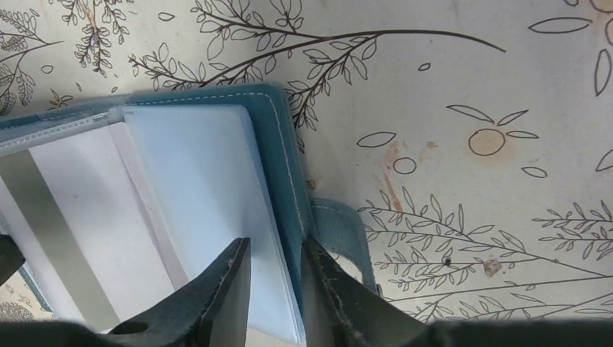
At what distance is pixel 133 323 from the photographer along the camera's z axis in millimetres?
74

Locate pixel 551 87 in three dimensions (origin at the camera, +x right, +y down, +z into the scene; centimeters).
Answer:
(5.7, -2.0, 10.5)

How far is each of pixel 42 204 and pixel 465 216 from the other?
0.483 ft

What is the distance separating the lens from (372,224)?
14.1 cm

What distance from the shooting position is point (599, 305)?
128mm

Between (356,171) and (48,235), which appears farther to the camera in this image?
(48,235)

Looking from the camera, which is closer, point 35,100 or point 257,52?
point 257,52

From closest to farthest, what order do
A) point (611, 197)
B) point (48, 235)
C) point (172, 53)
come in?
point (611, 197) → point (172, 53) → point (48, 235)

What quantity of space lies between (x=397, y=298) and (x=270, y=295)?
0.05 meters

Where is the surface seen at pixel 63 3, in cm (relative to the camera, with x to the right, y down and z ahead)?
(-8.0, -5.6, 13.9)

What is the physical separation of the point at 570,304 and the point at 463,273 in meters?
0.03

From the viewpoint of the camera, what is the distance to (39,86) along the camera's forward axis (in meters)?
0.16

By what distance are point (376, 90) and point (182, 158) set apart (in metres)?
0.07

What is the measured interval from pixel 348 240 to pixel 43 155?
0.367 ft

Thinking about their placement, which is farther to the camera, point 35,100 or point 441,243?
point 35,100

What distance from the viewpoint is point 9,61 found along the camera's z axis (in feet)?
0.53

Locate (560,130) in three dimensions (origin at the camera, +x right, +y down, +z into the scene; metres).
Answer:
(0.061, -0.010, 0.109)

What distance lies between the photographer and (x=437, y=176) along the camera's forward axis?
0.12 meters

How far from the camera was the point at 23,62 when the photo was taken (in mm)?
158

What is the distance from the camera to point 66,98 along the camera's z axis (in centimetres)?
16.0

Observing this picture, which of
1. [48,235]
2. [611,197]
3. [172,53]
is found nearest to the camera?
[611,197]

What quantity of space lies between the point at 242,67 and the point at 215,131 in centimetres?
2.1

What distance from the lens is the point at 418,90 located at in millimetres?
115
